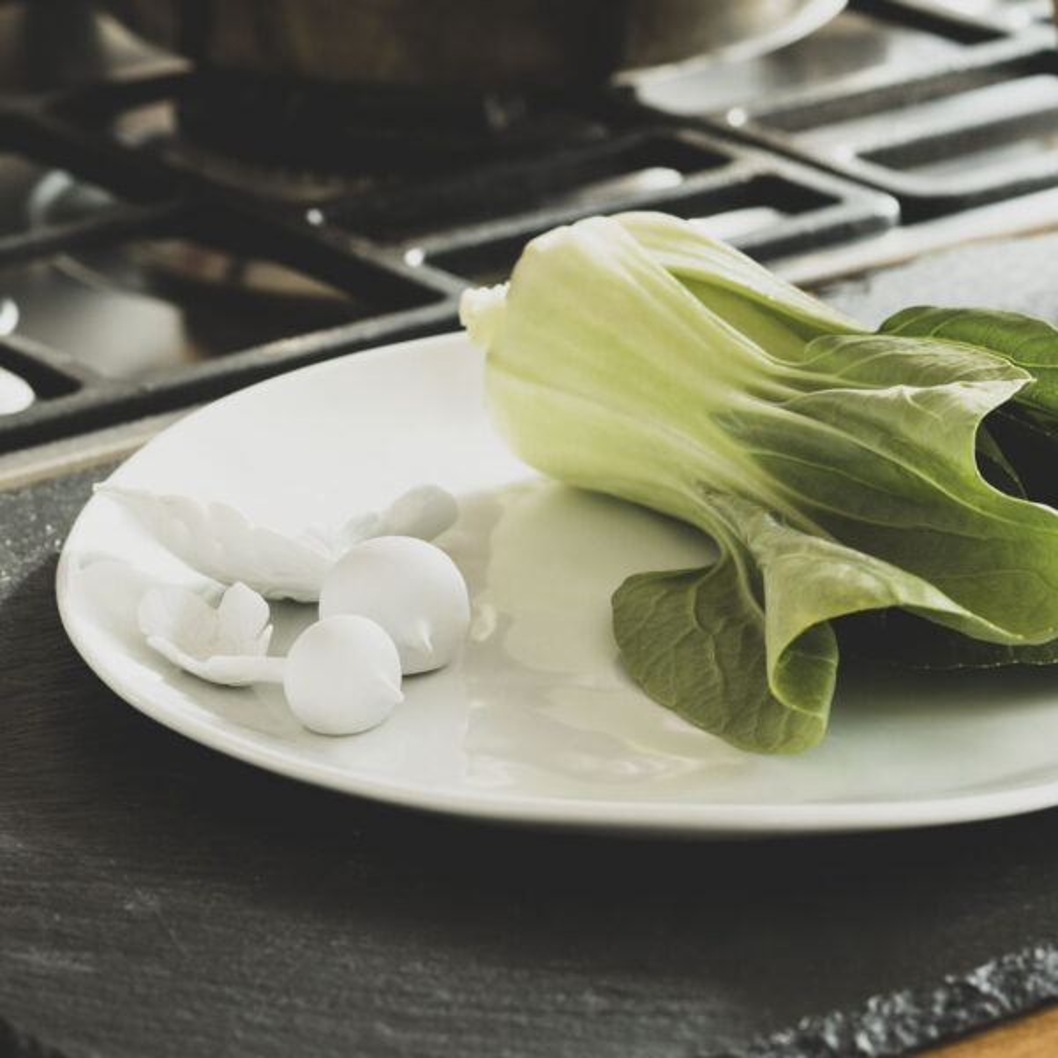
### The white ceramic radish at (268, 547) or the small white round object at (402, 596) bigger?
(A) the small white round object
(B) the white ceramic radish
(B) the white ceramic radish

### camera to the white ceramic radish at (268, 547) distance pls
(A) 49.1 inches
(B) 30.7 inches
(B) 30.7 inches

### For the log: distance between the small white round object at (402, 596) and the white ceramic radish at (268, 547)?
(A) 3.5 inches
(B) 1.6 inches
(B) 1.6 inches

